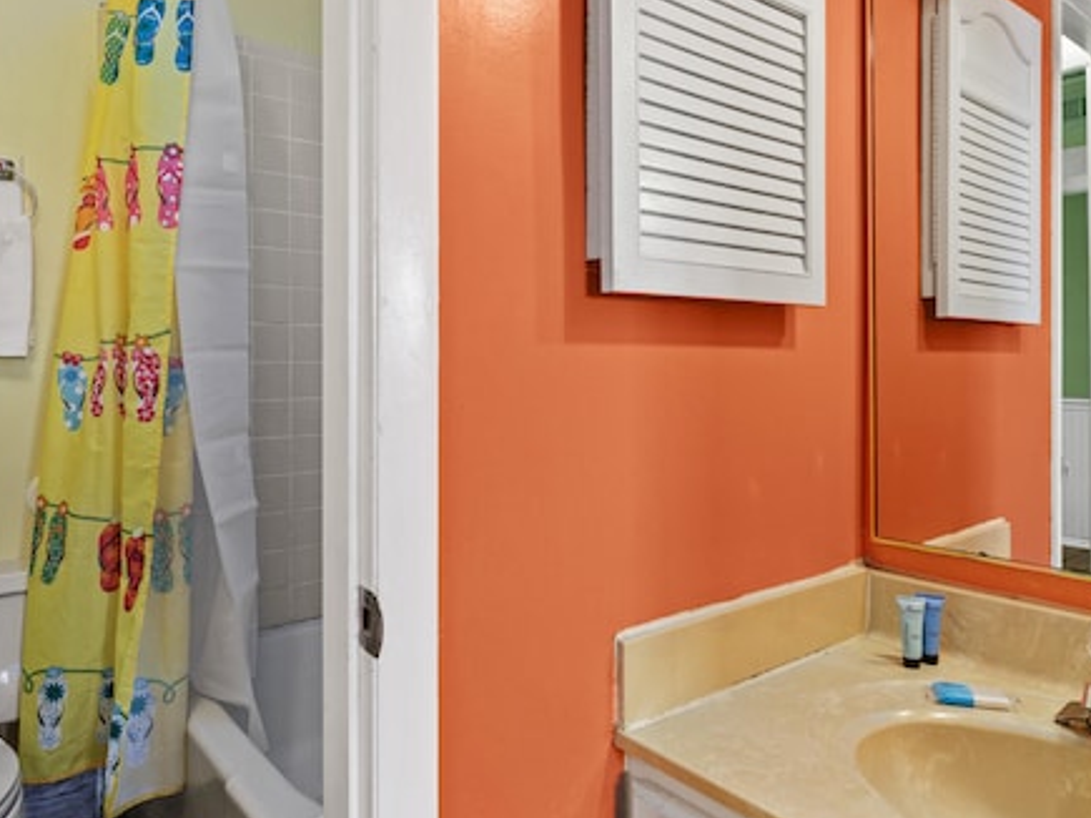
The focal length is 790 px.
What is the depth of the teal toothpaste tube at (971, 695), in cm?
95.8
